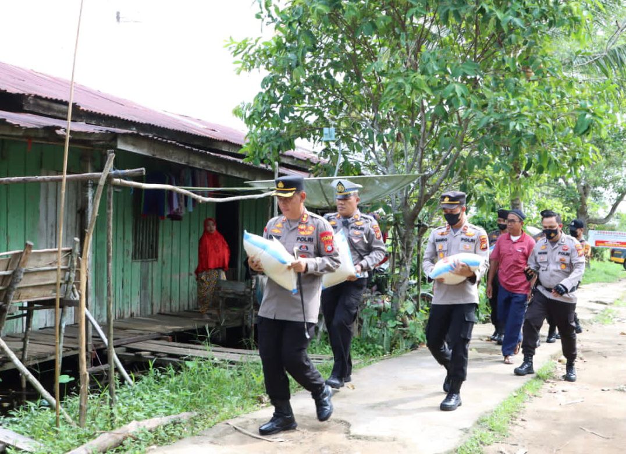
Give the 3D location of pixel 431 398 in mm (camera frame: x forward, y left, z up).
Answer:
(5789, -1023, -1485)

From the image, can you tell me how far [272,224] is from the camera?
16.0 feet

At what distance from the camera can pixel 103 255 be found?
951cm

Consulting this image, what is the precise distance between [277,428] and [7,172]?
5120mm

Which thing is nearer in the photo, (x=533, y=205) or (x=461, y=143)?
(x=461, y=143)

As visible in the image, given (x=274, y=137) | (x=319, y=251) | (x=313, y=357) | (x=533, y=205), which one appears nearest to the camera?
(x=319, y=251)

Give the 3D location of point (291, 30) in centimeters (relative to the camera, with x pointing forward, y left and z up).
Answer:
(792, 26, 232)

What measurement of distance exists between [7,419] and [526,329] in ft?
16.0

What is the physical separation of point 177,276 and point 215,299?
1231mm

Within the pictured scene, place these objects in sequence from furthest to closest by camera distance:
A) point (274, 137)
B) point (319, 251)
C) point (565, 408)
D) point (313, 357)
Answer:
1. point (274, 137)
2. point (313, 357)
3. point (565, 408)
4. point (319, 251)

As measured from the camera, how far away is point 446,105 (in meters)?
7.64

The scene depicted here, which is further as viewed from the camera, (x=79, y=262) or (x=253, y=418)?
(x=79, y=262)

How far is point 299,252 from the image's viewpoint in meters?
4.72

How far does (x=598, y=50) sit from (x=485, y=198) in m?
8.83

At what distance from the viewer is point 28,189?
8297 millimetres

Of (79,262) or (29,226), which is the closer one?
(79,262)

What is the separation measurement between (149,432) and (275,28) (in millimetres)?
5279

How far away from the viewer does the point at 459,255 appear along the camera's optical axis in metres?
5.39

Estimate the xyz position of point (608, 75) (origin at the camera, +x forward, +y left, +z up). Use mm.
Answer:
(8141, -3594, 1834)

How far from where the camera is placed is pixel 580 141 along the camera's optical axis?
7.61m

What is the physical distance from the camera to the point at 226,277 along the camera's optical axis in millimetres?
12602

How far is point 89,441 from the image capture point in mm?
4328

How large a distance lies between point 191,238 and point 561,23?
6.83 m
